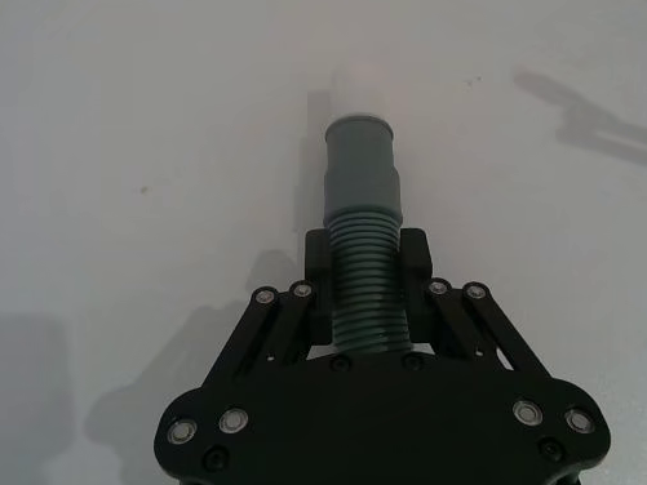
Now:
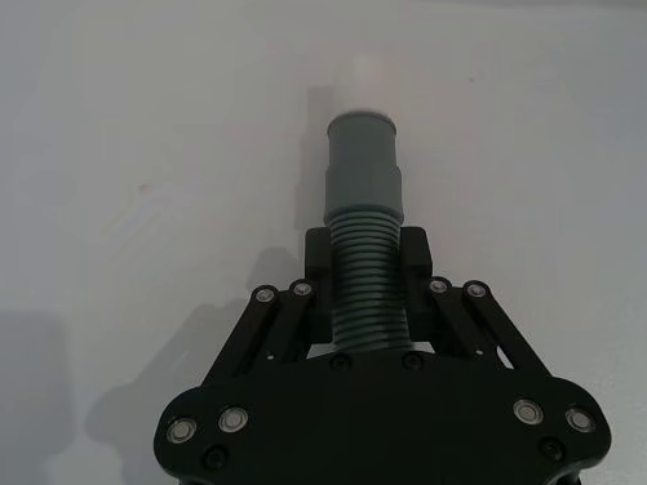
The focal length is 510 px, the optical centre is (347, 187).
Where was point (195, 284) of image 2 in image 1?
[195, 286]
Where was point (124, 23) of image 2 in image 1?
[124, 26]
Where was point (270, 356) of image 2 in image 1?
[270, 357]
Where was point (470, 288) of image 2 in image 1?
[470, 289]
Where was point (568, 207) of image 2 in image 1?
[566, 209]
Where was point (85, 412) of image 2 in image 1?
[85, 413]
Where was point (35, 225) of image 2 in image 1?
[35, 226]
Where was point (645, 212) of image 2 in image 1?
[642, 214]
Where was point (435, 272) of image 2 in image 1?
[435, 274]
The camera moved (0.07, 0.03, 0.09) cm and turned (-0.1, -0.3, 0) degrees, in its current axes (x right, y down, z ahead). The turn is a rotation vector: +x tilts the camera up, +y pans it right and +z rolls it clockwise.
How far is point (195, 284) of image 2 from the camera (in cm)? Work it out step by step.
Match in image 1: (195, 286)
Lens distortion: small
With the camera's turn undone = (195, 286) rotated by (0.1, 0.3, 0) degrees = (198, 285)
Disparity in x = 198 − 195 = 3 px, too small to triangulate
Depth by eye ≈ 18.6 cm
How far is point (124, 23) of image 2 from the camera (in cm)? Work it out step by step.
Match in image 1: (124, 26)
Lens distortion: small
With the camera's turn undone = (124, 26) rotated by (0.1, 0.3, 0) degrees = (127, 25)
Disparity in x = 127 − 124 = 3 px, too small to triangulate
Depth by eye ≈ 23.5 cm
